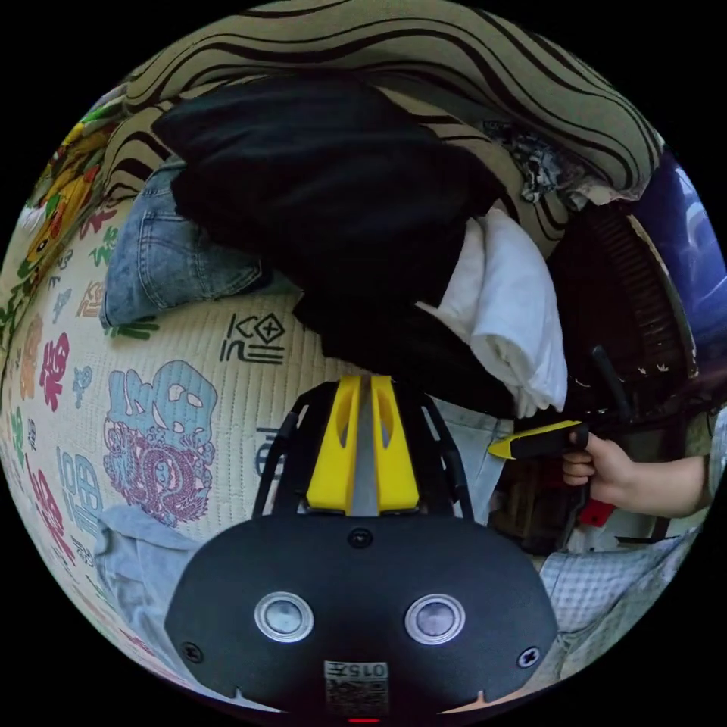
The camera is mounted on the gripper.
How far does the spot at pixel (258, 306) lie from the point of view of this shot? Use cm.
Around 26.1 centimetres.
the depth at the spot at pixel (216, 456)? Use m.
Around 0.201 metres.
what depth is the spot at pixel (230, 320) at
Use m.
Around 0.244 metres.
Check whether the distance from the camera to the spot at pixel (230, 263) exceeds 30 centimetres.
Nope.
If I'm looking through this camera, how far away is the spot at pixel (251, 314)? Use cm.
Around 25.5 centimetres.
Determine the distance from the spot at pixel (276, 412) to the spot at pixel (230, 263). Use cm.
Around 19.0 centimetres.
